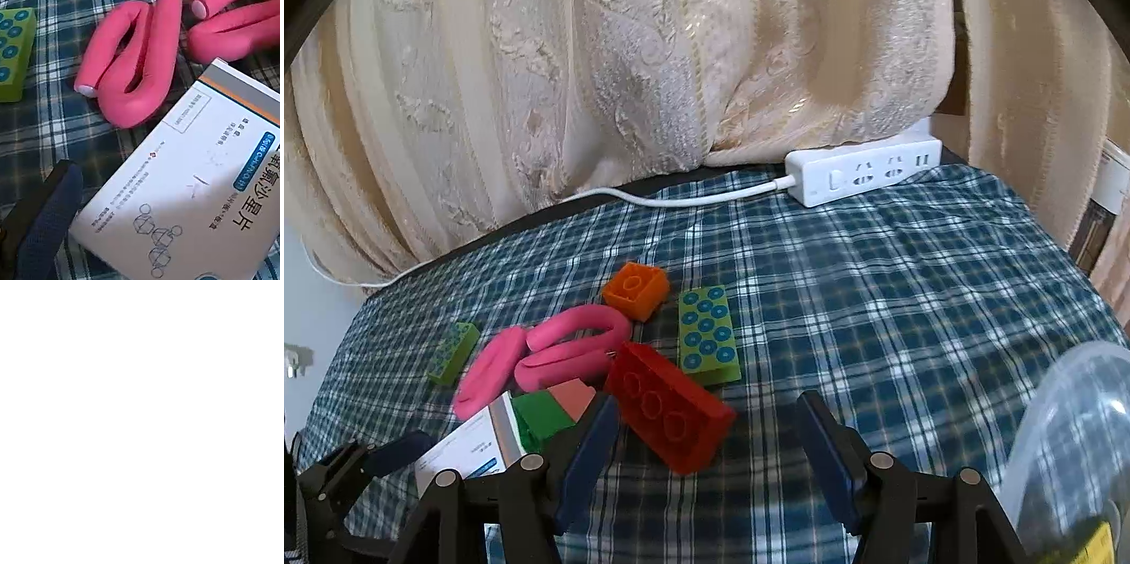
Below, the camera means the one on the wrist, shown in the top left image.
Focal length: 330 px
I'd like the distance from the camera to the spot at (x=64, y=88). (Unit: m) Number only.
0.170
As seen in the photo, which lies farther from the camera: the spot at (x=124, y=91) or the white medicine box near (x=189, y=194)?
spot at (x=124, y=91)
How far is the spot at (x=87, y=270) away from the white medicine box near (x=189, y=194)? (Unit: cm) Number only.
5.3
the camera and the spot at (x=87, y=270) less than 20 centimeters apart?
yes
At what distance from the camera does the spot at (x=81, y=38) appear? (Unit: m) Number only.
0.187
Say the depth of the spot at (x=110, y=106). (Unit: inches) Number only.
5.6
